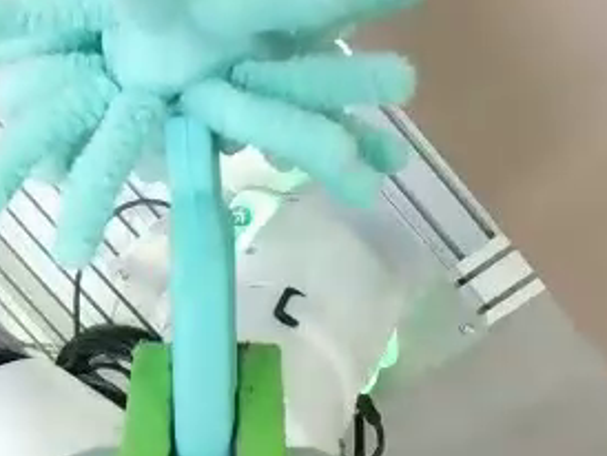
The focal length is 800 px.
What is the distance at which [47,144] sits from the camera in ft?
0.422

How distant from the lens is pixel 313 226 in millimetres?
582

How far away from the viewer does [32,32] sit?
0.125 m

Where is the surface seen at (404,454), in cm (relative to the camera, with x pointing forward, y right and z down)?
(158.7, 21.3, 46.0)

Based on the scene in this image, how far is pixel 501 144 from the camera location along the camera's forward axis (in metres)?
0.436

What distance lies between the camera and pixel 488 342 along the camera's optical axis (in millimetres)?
1454

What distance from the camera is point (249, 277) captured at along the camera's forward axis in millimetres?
514

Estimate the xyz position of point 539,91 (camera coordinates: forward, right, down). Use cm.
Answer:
(41.9, 12.9, -7.2)

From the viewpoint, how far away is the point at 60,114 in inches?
5.01

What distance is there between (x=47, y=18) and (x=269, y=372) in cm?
7.0

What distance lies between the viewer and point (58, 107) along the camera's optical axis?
127mm

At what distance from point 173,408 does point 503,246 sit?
0.518 meters

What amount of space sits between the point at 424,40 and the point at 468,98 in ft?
0.130

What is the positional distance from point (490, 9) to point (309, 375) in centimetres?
22.6

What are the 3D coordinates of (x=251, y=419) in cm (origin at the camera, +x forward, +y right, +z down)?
(12.3, -0.8, 3.0)

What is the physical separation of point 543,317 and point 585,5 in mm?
1083

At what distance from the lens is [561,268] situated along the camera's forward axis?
1.495ft

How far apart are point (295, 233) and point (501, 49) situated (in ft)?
0.705
